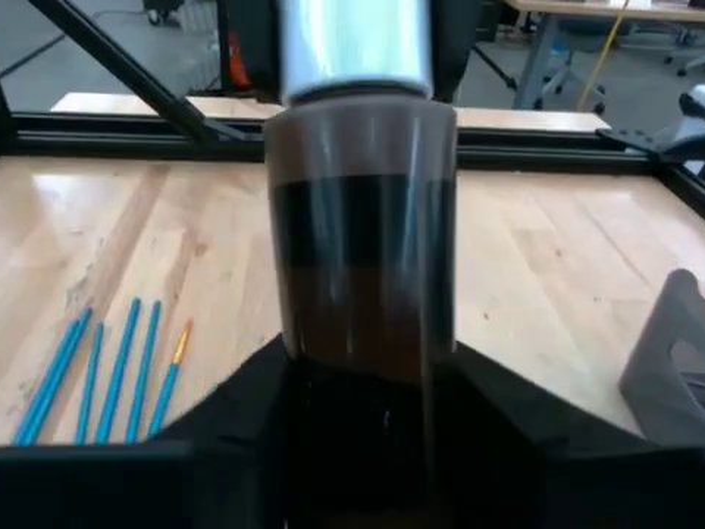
Input: I need to know: is point 696,243 over 1 m from the camera?
Options: No | Yes
Output: No
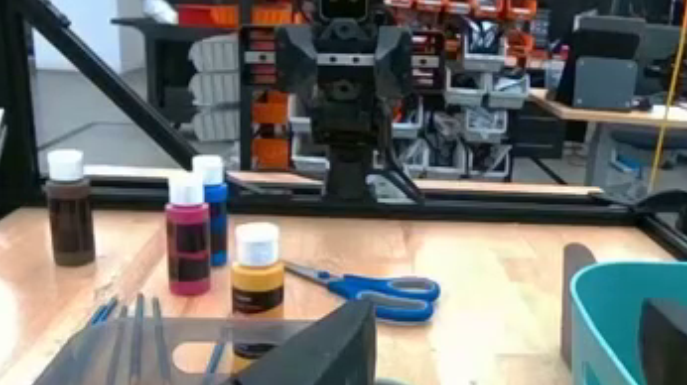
Input: I need to know: is point 261,141 over 2 m from the camera?
Options: Yes | No
Output: Yes
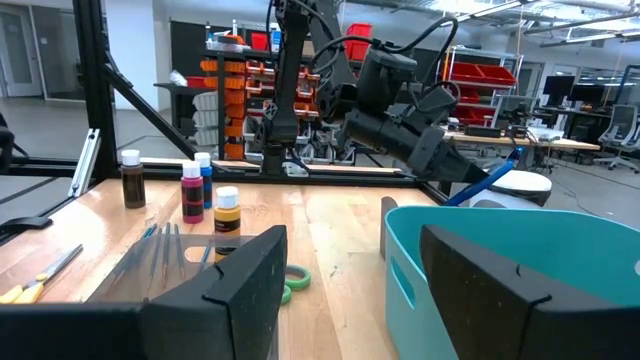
Input: I need to know: is point 567,203 over 5.3 m from the camera?
Options: No | Yes
Output: No
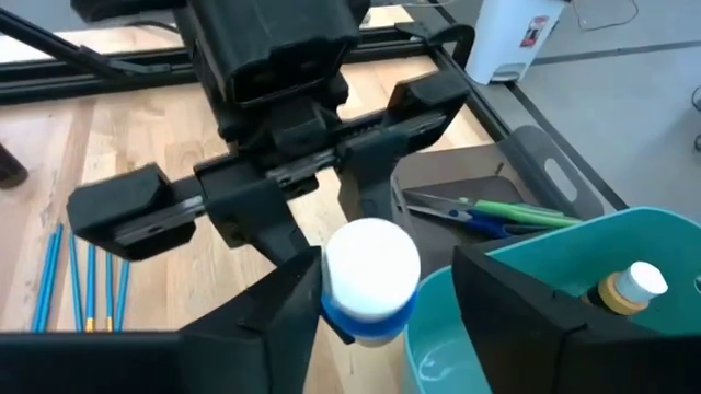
Input: I need to know: is point 485,313 over 0.04 m from the camera?
Options: No | Yes
Output: Yes
